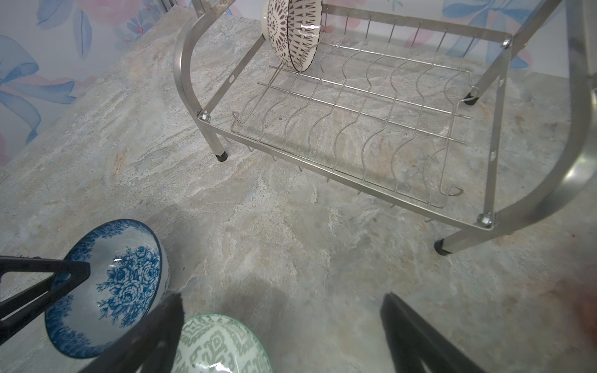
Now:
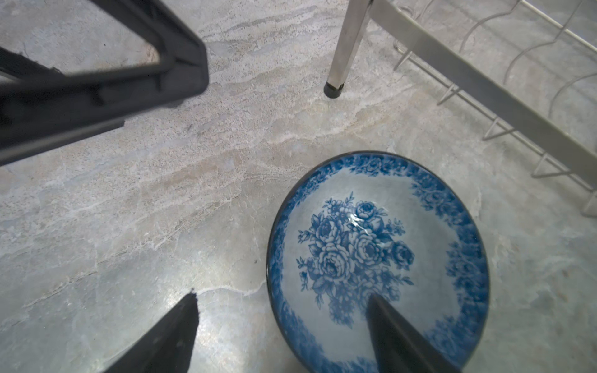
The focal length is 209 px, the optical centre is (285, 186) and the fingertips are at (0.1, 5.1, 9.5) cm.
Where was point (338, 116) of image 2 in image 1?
[227, 170]
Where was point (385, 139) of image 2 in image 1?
[255, 174]
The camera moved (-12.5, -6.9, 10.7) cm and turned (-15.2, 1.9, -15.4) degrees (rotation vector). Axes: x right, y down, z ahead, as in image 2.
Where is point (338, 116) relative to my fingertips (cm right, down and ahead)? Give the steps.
Match in image 1: (227, 170)
Lens distortion: small
Corrected for the turn = (227, 170) rotated by (15.2, -1.9, 15.4) degrees = (230, 94)
Parallax in x = 230 − 338 = -108 px
Pixels from centre = 230 − 285 = -55 px
Depth = (focal length × move right − pixels from centre × move ahead) ÷ parallax = (209 × (-12.5) − (-55) × 10.7) ÷ (-108) = (-2612.5 − (-588.5)) ÷ (-108) = -2024 ÷ (-108) = 18.7 cm
Right of the camera ≈ 4.8 cm
Down from the camera ≈ -5.9 cm
Offset = (right, down, depth) − fingertips = (4.8, -5.9, 18.7) − (0.1, 5.1, 9.5) = (4.7, -11.0, 9.2) cm
Would closing now pinch that exact spot? no
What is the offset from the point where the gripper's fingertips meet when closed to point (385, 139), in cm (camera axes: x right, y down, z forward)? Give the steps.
Match in image 1: (255, 174)
Lens distortion: small
Corrected for the turn = (255, 174) rotated by (15.2, -1.9, 15.4) degrees = (258, 107)
Parallax in x = 258 − 385 = -127 px
Pixels from centre = 258 − 285 = -27 px
Depth = (focal length × move right − pixels from centre × move ahead) ÷ parallax = (209 × (-12.5) − (-27) × 10.7) ÷ (-127) = (-2612.5 − (-288.9)) ÷ (-127) = -2323.6 ÷ (-127) = 18.3 cm
Right of the camera ≈ 8.7 cm
Down from the camera ≈ -3.9 cm
Offset = (right, down, depth) − fingertips = (8.7, -3.9, 18.3) − (0.1, 5.1, 9.5) = (8.6, -9.0, 8.8) cm
Would closing now pinch that exact spot? no
